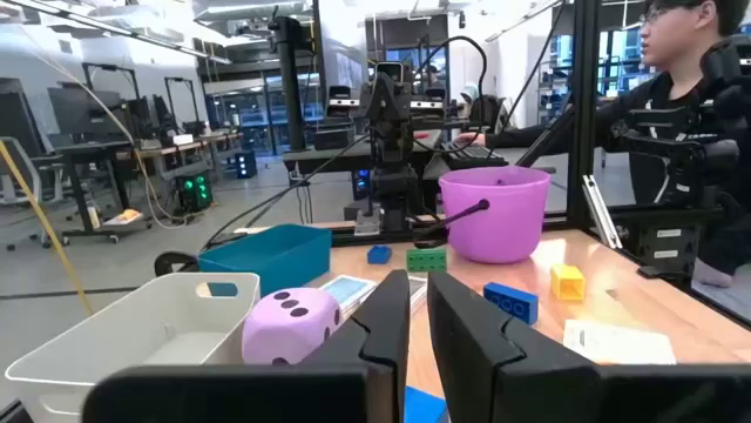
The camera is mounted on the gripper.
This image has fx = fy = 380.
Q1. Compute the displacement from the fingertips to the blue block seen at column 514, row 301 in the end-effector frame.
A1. 0.149 m to the right, then 0.192 m down, then 0.290 m forward

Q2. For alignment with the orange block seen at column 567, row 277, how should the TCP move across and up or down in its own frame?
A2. 0.230 m to the right, then 0.184 m down

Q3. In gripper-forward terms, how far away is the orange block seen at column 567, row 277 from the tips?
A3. approx. 0.332 m

